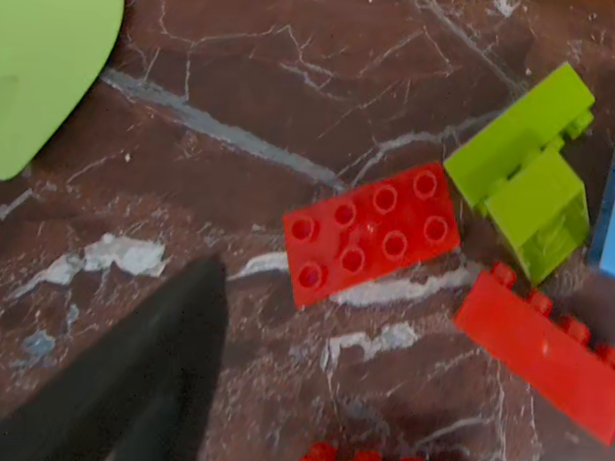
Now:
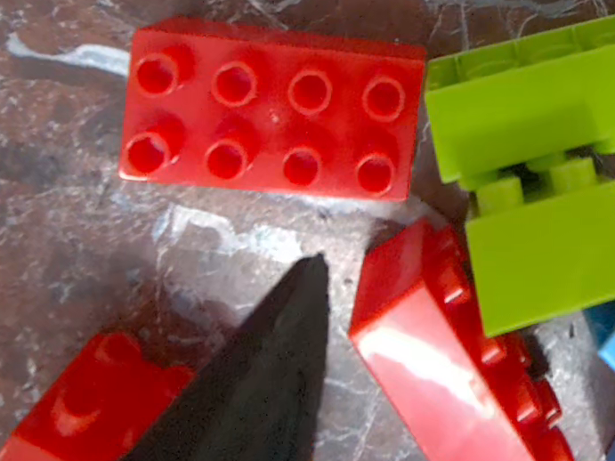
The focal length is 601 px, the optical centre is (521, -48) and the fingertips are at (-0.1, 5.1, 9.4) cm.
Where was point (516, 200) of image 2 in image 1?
[504, 182]
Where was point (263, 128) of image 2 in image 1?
[366, 236]
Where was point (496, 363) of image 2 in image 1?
[550, 309]
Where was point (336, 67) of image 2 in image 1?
[395, 180]
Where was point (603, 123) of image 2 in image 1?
[543, 133]
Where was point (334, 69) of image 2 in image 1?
[394, 182]
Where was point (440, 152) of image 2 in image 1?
[462, 191]
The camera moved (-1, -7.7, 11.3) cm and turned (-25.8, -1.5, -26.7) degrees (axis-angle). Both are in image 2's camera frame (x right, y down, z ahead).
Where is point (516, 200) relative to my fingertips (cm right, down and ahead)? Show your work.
Match in image 1: (504, 182)
Lens distortion: small
With the camera's turn undone = (504, 182) rotated by (25.8, 1.5, 26.7) degrees = (485, -116)
Disparity in y = -116 - 200 = -316 px
Pixels from centre = -116 - (-48) = -68 px
Depth = (focal length * move down - pixels from centre * move ahead) / disparity = (601 * (-7.7) - (-68) * 11.3) / (-316) = (-4627.7 - (-768.4)) / (-316) = -3859.3 / (-316) = 12.2 cm
Right of the camera ~ -0.1 cm
Down from the camera ~ 4.7 cm
From the fingertips = (right, down, depth) - fingertips = (-0.1, 4.7, 12.2) - (-0.1, 5.1, 9.4) = (0.0, -0.4, 2.8) cm
Would the fingertips close on that exact spot? no
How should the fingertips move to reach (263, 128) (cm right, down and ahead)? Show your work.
Match in image 1: (366, 236)
Lens distortion: small
With the camera's turn undone = (366, 236) rotated by (25.8, 1.5, 26.7) degrees = (350, -131)
Disparity in y = -131 - 128 = -259 px
Pixels from centre = -131 - (-48) = -83 px
Depth = (focal length * move down - pixels from centre * move ahead) / disparity = (601 * (-7.7) - (-83) * 11.3) / (-259) = (-4627.7 - (-937.9)) / (-259) = -3689.8 / (-259) = 14.2 cm
Right of the camera ~ -6.1 cm
Down from the camera ~ 3.9 cm
From the fingertips = (right, down, depth) - fingertips = (-6.1, 3.9, 14.2) - (-0.1, 5.1, 9.4) = (-6.0, -1.2, 4.8) cm
Would the fingertips close on that exact spot? no
